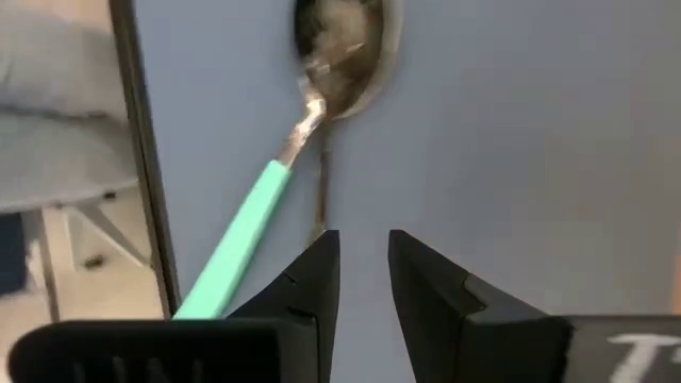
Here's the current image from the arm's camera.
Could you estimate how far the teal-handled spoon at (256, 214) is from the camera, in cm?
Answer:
The depth of the teal-handled spoon at (256, 214) is 16.3 cm.
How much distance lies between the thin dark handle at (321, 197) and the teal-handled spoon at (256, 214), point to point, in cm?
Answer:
The thin dark handle at (321, 197) and the teal-handled spoon at (256, 214) are 3.2 cm apart.
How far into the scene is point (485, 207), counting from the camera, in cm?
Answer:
From the lens, point (485, 207) is about 13.6 cm away.
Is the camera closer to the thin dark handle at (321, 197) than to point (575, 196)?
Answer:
no
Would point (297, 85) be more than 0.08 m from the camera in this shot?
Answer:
yes
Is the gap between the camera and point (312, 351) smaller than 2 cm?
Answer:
no
